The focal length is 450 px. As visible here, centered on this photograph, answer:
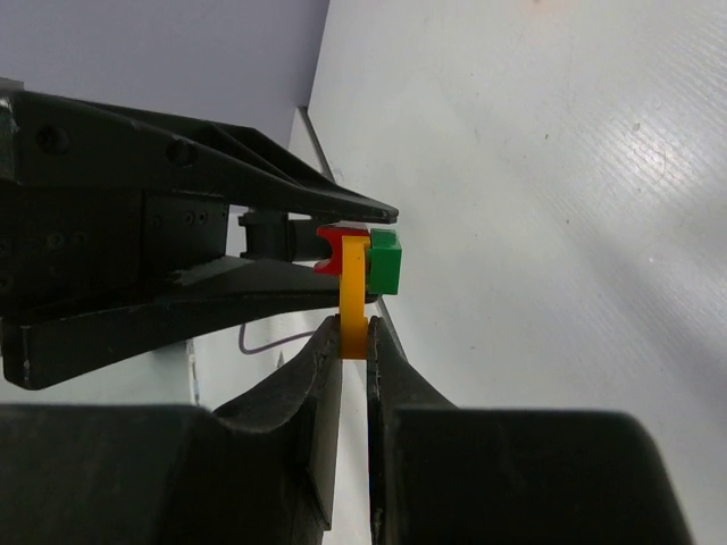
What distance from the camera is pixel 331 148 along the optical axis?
0.679 metres

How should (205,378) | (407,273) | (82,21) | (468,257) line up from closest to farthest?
(468,257)
(407,273)
(82,21)
(205,378)

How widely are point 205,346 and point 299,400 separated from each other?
9.123 feet

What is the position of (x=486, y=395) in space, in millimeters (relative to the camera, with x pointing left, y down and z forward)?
(-94, 103, 366)

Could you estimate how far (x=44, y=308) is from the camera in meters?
0.129

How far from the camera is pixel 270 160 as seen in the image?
7.32 inches

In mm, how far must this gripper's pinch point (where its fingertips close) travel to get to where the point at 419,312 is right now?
316

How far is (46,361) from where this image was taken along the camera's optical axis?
0.123m

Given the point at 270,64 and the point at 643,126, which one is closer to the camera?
the point at 643,126

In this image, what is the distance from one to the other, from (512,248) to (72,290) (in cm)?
27.5

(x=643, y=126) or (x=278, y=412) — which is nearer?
(x=278, y=412)

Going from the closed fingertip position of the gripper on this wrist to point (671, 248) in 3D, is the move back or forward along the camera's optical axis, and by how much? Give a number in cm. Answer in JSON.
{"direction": "forward", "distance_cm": 7.4}

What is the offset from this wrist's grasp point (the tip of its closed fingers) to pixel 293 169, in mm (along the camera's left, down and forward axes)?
(27, -60, 35)

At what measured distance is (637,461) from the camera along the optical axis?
0.033 meters

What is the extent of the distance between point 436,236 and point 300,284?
0.266m

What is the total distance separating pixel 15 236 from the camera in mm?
119

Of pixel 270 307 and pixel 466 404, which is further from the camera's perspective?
pixel 466 404

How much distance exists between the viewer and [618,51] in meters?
0.244

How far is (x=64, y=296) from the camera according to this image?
0.136m

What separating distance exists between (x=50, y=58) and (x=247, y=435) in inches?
32.39

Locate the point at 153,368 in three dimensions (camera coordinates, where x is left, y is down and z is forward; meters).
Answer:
(1.295, 0.581, 2.627)

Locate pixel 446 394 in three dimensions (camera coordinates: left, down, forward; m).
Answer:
(-0.070, 0.117, 0.419)

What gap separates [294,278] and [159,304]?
0.053m

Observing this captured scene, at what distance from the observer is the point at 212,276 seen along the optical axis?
0.556ft

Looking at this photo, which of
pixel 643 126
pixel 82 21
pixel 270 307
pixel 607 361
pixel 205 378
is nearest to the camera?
pixel 270 307

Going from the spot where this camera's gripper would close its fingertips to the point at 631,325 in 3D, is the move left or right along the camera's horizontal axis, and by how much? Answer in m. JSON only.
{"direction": "right", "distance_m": 0.148}

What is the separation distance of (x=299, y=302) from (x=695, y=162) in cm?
19.7
